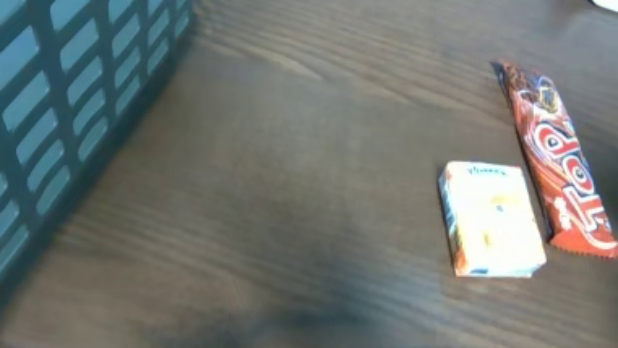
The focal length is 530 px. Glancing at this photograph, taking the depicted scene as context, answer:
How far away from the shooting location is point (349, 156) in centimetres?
36.7

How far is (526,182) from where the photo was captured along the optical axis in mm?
374

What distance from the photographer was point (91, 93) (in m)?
0.265

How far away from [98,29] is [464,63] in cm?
29.7

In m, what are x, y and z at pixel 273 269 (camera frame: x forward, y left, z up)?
(0.312, 0.021, -0.057)

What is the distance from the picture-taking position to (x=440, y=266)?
328 millimetres

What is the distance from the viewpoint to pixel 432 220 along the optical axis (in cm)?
34.7

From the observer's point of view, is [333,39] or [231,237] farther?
[333,39]

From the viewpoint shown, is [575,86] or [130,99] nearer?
[130,99]

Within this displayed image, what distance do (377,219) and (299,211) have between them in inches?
2.01

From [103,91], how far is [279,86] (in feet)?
0.479

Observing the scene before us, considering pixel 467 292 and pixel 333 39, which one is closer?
pixel 467 292

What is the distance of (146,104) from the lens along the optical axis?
14.20 inches

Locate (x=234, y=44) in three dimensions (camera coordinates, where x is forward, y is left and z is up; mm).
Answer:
(411, 56, 99)

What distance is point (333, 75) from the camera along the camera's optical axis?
16.06 inches

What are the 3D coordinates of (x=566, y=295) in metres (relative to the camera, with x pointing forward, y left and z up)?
(0.329, -0.168, -0.079)

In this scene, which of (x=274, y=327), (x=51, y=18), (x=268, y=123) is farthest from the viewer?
(x=268, y=123)

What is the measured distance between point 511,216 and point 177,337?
0.215 metres

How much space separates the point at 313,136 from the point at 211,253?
11.2 cm

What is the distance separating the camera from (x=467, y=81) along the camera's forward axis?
426 millimetres

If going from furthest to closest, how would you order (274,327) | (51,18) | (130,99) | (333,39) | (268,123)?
(333,39) → (268,123) → (130,99) → (274,327) → (51,18)

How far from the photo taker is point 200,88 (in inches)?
15.01

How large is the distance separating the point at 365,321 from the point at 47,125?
19.3cm
